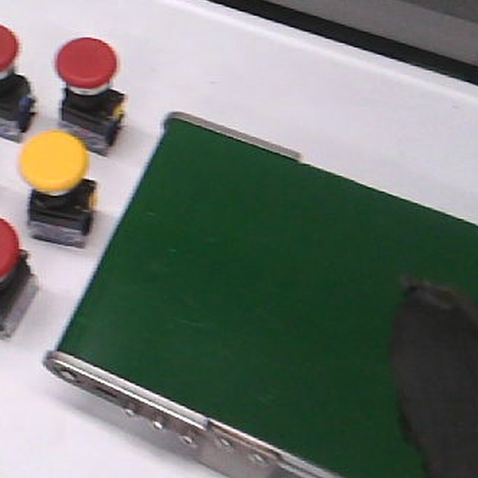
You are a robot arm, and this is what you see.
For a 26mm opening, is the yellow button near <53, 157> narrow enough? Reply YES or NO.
NO.

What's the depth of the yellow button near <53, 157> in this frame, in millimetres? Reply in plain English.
The yellow button near <53, 157> appears at a camera distance of 379mm.

